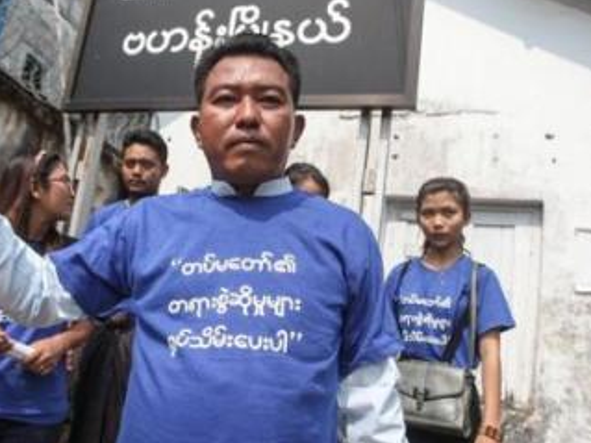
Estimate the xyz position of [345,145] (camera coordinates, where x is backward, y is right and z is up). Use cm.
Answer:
(-628, 48, 75)

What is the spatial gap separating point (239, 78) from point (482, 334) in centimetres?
197

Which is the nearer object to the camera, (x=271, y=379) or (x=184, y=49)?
(x=271, y=379)

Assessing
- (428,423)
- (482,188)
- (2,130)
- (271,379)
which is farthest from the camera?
(482,188)

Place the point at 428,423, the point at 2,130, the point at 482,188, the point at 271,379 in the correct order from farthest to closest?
the point at 482,188 → the point at 2,130 → the point at 428,423 → the point at 271,379

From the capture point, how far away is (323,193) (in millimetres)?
3350

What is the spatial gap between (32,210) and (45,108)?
273 cm

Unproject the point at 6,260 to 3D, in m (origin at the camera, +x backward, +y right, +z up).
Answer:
(-1.24, -0.59, -0.08)

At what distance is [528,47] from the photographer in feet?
19.5

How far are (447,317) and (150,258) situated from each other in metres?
1.92

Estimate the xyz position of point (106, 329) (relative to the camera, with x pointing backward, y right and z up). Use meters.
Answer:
(-2.84, -0.88, -0.50)

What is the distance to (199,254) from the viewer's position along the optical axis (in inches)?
52.0

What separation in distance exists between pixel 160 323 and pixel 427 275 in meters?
1.98

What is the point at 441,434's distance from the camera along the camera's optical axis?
2.78 m

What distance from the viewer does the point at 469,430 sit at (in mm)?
2750

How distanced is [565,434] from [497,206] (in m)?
1.95

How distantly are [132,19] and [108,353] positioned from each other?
5.37 feet

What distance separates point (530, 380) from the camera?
5.38 meters

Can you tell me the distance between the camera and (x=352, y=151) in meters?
6.26

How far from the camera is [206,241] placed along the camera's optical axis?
1338 millimetres

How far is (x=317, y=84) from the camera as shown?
2608 mm

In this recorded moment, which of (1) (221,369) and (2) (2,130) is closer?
(1) (221,369)

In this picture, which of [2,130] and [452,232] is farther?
[2,130]
